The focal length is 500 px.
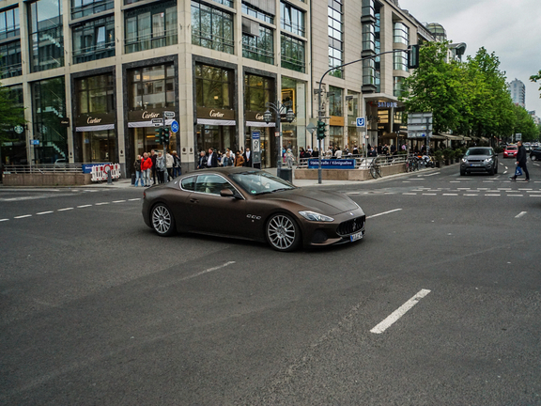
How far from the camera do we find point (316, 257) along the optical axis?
7633 mm

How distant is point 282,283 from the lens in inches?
247

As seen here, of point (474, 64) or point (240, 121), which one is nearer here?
point (240, 121)

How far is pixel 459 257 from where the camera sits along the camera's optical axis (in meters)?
7.34

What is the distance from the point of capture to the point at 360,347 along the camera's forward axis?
4176mm

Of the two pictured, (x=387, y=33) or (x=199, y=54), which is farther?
(x=387, y=33)

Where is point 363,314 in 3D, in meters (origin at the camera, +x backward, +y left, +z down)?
(-4.98, -0.92, 1.11)

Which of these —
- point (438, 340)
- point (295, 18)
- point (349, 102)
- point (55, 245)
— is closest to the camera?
point (438, 340)

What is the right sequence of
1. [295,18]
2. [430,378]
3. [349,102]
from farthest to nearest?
[349,102], [295,18], [430,378]

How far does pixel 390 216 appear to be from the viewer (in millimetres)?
12024

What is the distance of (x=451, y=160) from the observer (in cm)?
4647

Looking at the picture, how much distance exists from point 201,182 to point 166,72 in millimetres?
25637

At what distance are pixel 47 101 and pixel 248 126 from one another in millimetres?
17065

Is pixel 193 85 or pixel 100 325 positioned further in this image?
pixel 193 85

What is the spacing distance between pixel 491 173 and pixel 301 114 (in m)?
19.0

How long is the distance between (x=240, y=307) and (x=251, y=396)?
1.95m

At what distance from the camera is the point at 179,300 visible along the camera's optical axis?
5.69m

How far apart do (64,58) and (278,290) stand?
38.3m

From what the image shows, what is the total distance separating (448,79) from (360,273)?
144 ft

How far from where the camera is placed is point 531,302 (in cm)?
524

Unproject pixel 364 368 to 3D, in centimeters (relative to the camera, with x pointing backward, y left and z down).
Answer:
(-377, -71, 125)

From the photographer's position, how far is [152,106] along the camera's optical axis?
111 ft

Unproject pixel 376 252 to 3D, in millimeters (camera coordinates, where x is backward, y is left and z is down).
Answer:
(-7916, -1674, 782)
